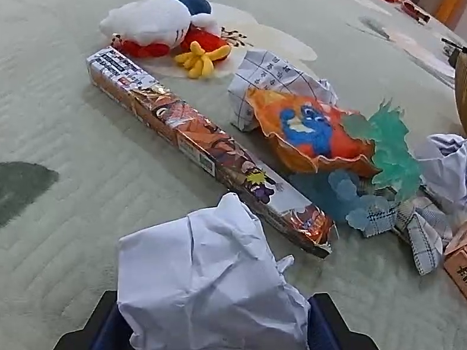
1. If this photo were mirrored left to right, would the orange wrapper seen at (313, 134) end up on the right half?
no
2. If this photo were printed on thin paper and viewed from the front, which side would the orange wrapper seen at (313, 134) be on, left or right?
right
